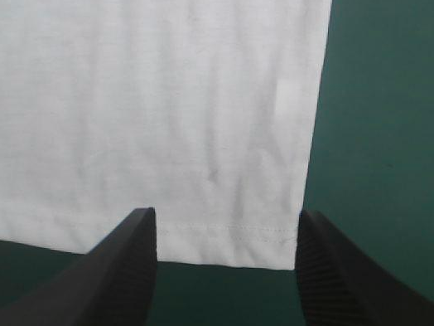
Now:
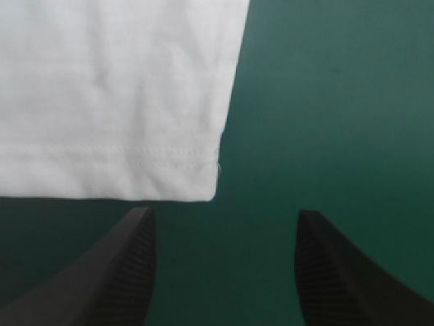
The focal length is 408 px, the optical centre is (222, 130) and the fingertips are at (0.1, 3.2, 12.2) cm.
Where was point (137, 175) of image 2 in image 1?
[237, 247]
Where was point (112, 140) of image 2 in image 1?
[220, 220]
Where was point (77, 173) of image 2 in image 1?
[197, 245]
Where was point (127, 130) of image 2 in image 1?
[230, 212]
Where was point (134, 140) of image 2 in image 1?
[236, 220]
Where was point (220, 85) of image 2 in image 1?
[297, 178]
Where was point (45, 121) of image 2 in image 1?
[176, 206]
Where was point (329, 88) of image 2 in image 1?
[384, 178]
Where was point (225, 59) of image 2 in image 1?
[299, 158]
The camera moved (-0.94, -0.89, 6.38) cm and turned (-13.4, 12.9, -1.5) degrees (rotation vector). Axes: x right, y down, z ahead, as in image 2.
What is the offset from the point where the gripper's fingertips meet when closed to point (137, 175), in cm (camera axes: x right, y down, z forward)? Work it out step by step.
In image 1: (237, 247)
Lens distortion: small
Without the rotation = (237, 247) rotated by (13.4, -12.9, 1.5) degrees = (143, 148)
Shift in y = 148 - 175 = -27 px
Pixels from centre = 148 - 130 = 18 px
Depth = (focal length * move down - pixels from centre * move ahead) / shift = (408 * (-0.89) - 18 * 6.38) / (-27) = (-363.12 - 114.84) / (-27) = -477.96 / (-27) = 17.7 cm
Right of the camera = (x - centre x) * depth / focal length = (137 - 222) * 17.7 / 408 = -3.7 cm
Down from the camera = (y - centre y) * depth / focal length = (175 - 130) * 17.7 / 408 = 2.0 cm
From the fingertips = (right, down, depth) - fingertips = (-3.7, 2.0, 17.7) - (0.1, 3.2, 12.2) = (-3.8, -1.2, 5.5) cm
Would closing now pinch that exact spot? no
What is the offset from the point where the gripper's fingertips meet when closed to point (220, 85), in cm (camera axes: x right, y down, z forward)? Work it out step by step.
In image 1: (297, 178)
Lens distortion: small
Without the rotation = (297, 178) rotated by (13.4, -12.9, 1.5) degrees = (204, 82)
Shift in x = 204 - 220 = -16 px
Pixels from centre = 204 - 222 = -18 px
Depth = (focal length * move right - pixels from centre * move ahead) / shift = (408 * (-0.94) - (-18) * 6.38) / (-16) = (-383.52 - (-114.84)) / (-16) = -268.68 / (-16) = 16.8 cm
Right of the camera = (x - centre x) * depth / focal length = (220 - 222) * 16.8 / 408 = -0.1 cm
Down from the camera = (y - centre y) * depth / focal length = (85 - 130) * 16.8 / 408 = -1.9 cm
From the fingertips = (right, down, depth) - fingertips = (-0.1, -1.9, 16.8) - (0.1, 3.2, 12.2) = (-0.2, -5.1, 4.6) cm
Would closing now pinch that exact spot? no
